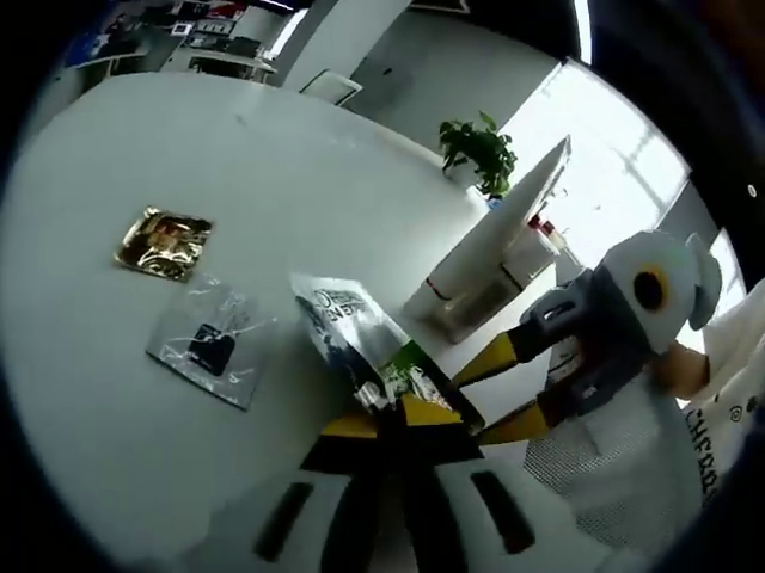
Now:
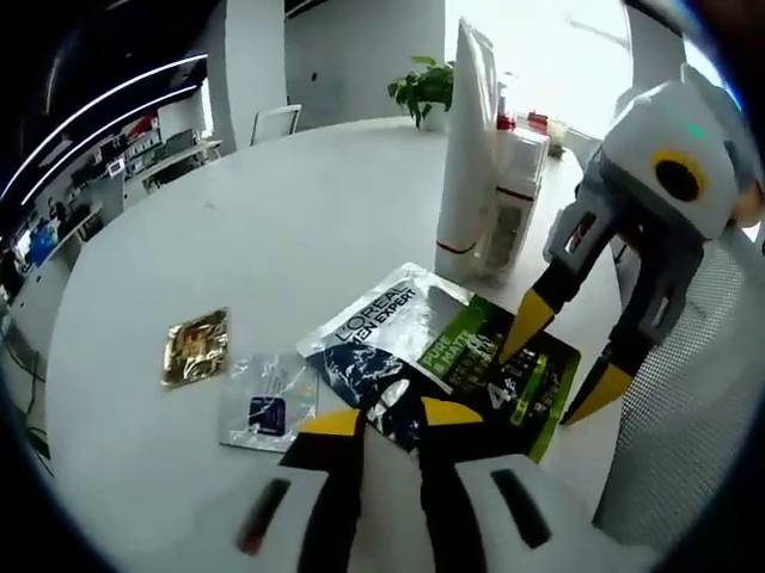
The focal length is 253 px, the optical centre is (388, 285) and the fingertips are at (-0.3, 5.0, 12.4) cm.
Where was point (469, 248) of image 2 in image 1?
[448, 299]
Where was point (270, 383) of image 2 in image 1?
[227, 318]
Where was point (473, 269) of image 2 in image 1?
[438, 317]
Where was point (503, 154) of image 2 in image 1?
[520, 244]
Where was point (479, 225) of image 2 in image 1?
[470, 285]
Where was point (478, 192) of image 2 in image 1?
[485, 261]
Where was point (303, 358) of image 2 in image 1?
[267, 311]
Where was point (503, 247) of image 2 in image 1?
[475, 313]
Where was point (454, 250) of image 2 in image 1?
[438, 292]
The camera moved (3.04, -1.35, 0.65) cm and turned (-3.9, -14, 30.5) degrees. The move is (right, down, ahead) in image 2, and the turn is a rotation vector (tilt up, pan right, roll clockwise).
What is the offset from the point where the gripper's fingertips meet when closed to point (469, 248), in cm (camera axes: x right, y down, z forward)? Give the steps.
In image 1: (448, 299)
Lens distortion: small
Without the rotation = (448, 299) rotated by (3.9, 14, -30.5) degrees = (510, 230)
Shift in x = 510 − 469 = 41 px
Pixels from centre = 510 − 388 = 122 px
Depth = (focal length × move right − pixels from centre × move ahead) ÷ shift = (253 × 3.04 − 122 × 0.65) ÷ 41 = (769.12 − 79.3) ÷ 41 = 689.82 ÷ 41 = 16.8 cm
Right of the camera ≈ 5.6 cm
Down from the camera ≈ -2.6 cm
Offset = (right, down, depth) − fingertips = (5.6, -2.6, 16.8) − (-0.3, 5.0, 12.4) = (5.9, -7.6, 4.4) cm
Would the fingertips close on that exact spot? no
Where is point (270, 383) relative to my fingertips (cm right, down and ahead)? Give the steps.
In image 1: (227, 318)
Lens distortion: large, but it mostly cancels out here
Without the rotation = (227, 318) rotated by (3.9, 14, -30.5) degrees = (332, 352)
Shift in x = 332 − 270 = 62 px
Pixels from centre = 332 − 388 = -56 px
Depth = (focal length × move right − pixels from centre × move ahead) ÷ shift = (253 × 3.04 − (-56) × 0.65) ÷ 62 = (769.12 − (-36.4)) ÷ 62 = 805.52 ÷ 62 = 13.0 cm
Right of the camera ≈ -7.0 cm
Down from the camera ≈ 5.8 cm
Offset = (right, down, depth) − fingertips = (-7.0, 5.8, 13.0) − (-0.3, 5.0, 12.4) = (-6.7, 0.8, 0.6) cm
Would the fingertips close on that exact spot? no
